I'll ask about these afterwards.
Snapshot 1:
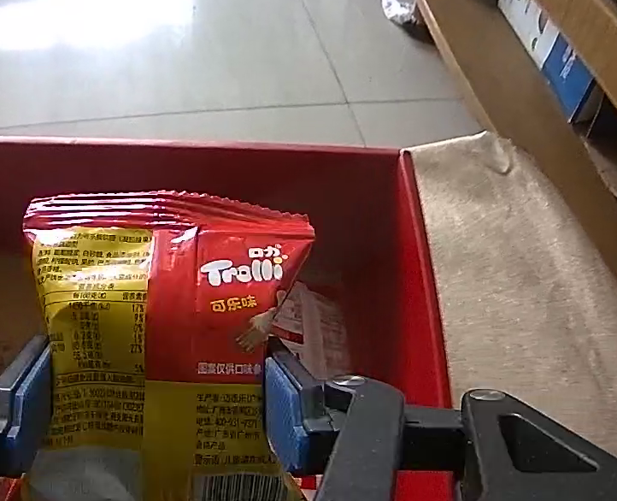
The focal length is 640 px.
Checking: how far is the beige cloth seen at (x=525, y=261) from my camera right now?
30.7 centimeters
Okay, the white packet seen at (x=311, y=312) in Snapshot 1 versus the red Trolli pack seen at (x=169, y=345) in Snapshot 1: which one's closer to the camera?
the red Trolli pack
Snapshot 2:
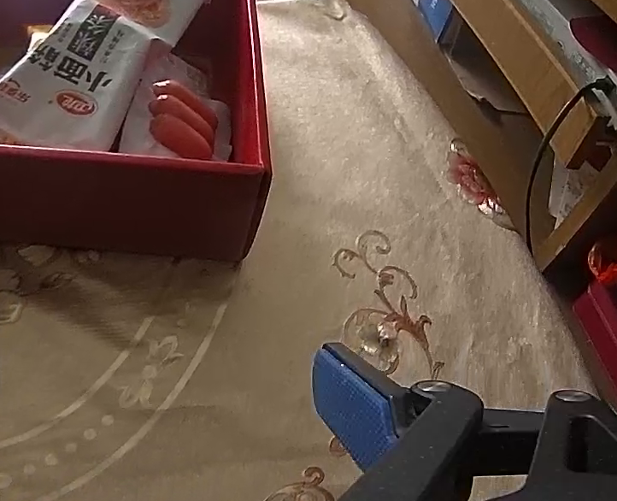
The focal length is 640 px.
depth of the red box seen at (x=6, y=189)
25.8 centimeters
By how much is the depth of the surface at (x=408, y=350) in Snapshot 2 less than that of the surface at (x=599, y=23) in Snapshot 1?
13.4 centimeters
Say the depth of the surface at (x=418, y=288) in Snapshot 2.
33.5 centimeters
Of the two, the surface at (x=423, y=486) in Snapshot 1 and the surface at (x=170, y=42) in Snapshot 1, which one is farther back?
the surface at (x=170, y=42) in Snapshot 1
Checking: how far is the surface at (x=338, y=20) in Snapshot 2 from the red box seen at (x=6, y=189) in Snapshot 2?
29.8 centimeters
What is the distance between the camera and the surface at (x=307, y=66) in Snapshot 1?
81.5 centimeters
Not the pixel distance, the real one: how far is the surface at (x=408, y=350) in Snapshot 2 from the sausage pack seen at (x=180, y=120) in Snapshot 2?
16.1 centimeters
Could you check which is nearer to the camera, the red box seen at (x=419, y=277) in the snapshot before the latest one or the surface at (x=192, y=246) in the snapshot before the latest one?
the surface at (x=192, y=246) in the snapshot before the latest one
